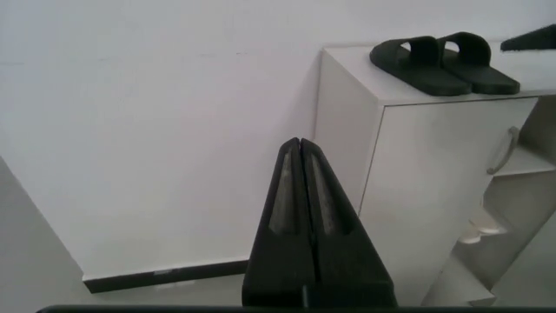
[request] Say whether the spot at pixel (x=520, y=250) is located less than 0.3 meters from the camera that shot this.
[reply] no
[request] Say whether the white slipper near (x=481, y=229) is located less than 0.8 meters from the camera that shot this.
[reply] yes
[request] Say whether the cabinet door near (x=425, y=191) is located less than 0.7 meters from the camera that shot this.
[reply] yes
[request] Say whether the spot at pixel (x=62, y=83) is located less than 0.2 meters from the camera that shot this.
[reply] no
